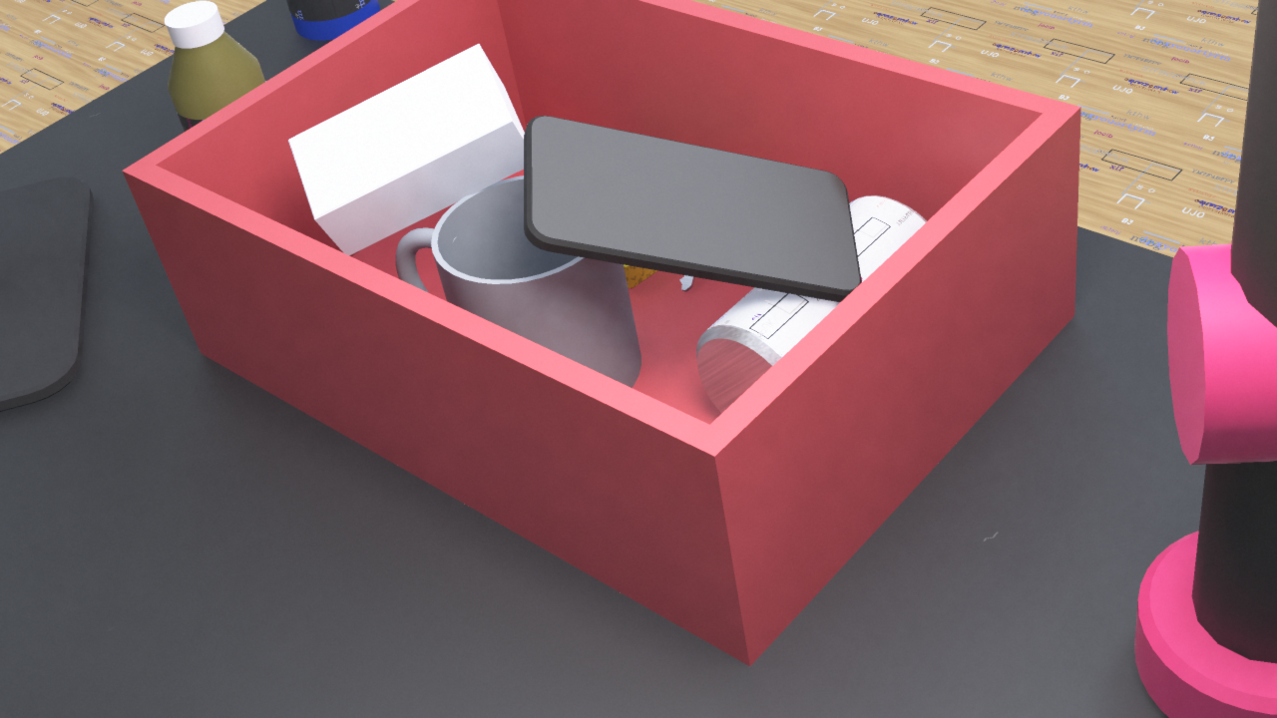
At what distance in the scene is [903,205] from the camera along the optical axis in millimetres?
758

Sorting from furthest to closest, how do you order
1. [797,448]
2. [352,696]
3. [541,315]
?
[541,315]
[352,696]
[797,448]

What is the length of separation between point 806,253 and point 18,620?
39.8 centimetres

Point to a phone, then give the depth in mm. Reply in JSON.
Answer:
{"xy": [687, 209], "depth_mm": 709}

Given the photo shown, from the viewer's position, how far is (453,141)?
29.40 inches

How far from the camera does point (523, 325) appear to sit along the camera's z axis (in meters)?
0.732

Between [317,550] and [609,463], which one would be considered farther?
[317,550]

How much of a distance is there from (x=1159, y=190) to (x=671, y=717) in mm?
1507

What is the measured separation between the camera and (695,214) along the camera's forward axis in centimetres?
70.9

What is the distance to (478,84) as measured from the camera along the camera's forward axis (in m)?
0.758

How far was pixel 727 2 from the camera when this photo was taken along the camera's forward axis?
8.175ft

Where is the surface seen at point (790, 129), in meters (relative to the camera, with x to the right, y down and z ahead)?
(0.079, -0.119, 0.824)

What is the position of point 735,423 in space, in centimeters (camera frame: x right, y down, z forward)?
(3.6, 2.4, 58.5)

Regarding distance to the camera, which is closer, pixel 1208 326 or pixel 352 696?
pixel 1208 326

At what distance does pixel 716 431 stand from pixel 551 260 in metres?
0.252

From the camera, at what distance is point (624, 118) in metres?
0.913

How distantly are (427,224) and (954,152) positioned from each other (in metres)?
0.320

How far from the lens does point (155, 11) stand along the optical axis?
278.1 centimetres
